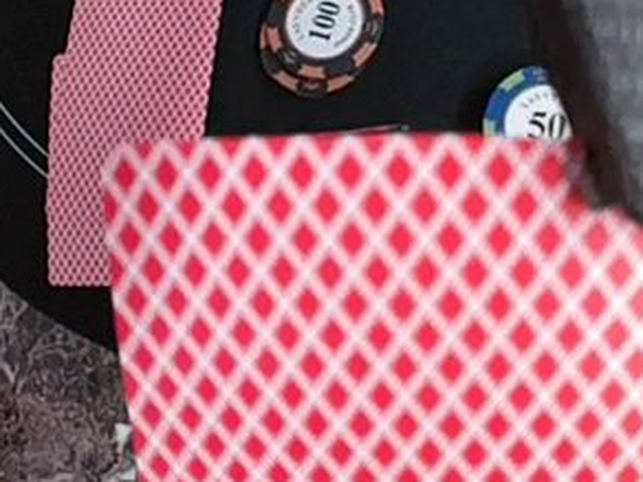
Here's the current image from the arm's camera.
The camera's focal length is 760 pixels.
Q: How far into the scene is the spot at (179, 370), counting from the camera?
1: 105 mm
2: 66 mm
3: 41 mm
A: 2
Q: Give me the depth of the spot at (485, 447).
1: 297 mm
2: 61 mm
3: 135 mm
A: 2
Q: The spot at (179, 419) vs the spot at (82, 379): is the first one nearer the camera?
1: Yes
2: No
A: 1
Q: From where this photo was taken, how far away is the spot at (177, 58)?
1: 268 mm
2: 407 mm
3: 618 mm
A: 1
